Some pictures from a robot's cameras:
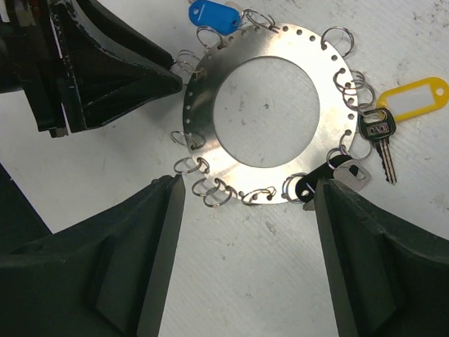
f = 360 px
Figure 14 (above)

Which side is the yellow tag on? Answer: right
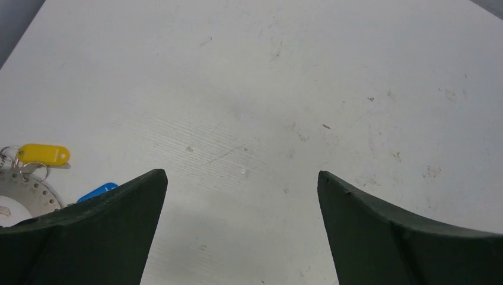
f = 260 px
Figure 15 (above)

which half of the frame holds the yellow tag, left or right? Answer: left
